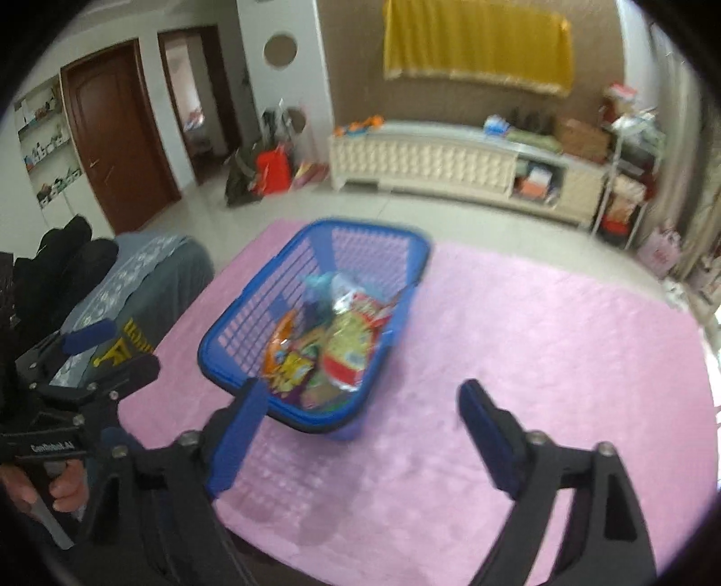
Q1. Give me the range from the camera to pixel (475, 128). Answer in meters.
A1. Roughly 1.388 m from the viewpoint.

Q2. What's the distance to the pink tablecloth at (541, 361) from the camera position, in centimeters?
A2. Roughly 32.9 cm.

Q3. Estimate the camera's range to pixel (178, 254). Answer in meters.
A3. It's roughly 0.679 m from the lens.

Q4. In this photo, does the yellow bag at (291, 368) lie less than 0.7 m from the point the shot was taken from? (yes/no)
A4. yes

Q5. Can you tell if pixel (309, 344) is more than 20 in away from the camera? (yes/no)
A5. no

